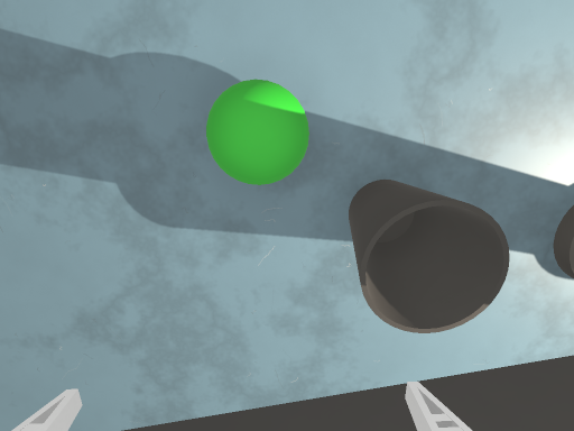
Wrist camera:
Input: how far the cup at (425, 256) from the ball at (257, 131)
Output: 148 mm
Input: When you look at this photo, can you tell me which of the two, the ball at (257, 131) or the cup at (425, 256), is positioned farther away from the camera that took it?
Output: the cup
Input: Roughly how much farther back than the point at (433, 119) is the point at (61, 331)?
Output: 58 mm
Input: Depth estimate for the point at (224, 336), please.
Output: 312 mm
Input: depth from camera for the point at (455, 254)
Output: 217 mm
